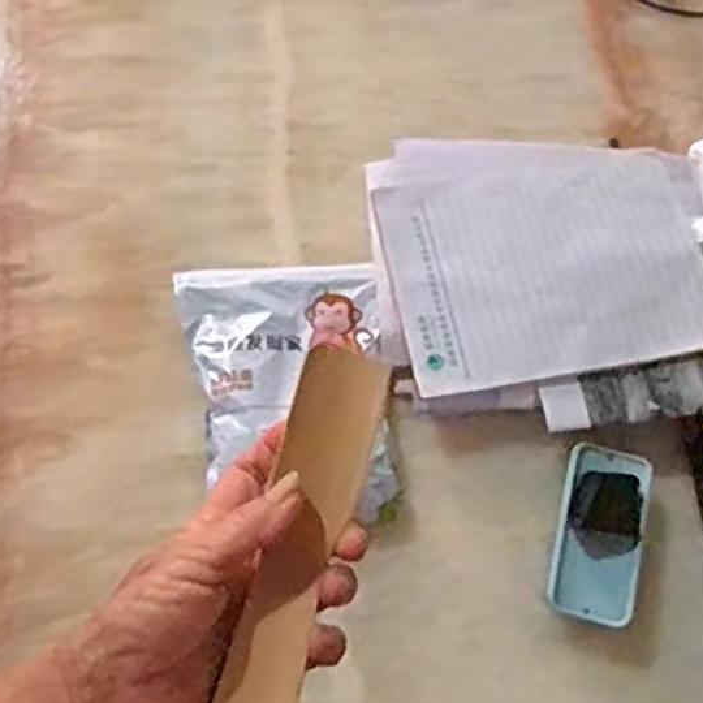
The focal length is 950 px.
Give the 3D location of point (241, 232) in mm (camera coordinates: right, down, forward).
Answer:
(-95, -104, 817)

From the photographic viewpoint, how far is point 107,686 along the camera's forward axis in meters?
0.37

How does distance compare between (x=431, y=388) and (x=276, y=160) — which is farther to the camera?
(x=276, y=160)

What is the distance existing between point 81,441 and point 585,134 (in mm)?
519

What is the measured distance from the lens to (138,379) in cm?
77.5

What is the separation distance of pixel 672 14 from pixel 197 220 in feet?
1.68

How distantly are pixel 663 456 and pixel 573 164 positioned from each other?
0.25 metres

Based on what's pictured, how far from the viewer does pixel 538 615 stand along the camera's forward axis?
0.74 metres

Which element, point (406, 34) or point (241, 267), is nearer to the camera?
point (241, 267)

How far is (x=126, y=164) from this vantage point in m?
0.83

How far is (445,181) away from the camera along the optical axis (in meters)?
0.81

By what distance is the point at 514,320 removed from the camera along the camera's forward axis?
0.76 meters

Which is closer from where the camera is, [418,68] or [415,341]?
[415,341]

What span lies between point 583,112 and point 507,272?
0.21 metres

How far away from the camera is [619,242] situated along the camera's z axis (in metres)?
0.79

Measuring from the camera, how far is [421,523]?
752 millimetres

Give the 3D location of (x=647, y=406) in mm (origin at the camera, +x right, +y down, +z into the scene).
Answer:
(232, 42, 759)

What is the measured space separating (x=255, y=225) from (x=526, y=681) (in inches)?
16.54

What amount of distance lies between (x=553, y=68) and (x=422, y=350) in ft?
1.08

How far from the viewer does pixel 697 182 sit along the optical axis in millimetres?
835

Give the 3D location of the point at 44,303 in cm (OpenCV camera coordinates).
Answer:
(-25.6, -4.0, 78.9)
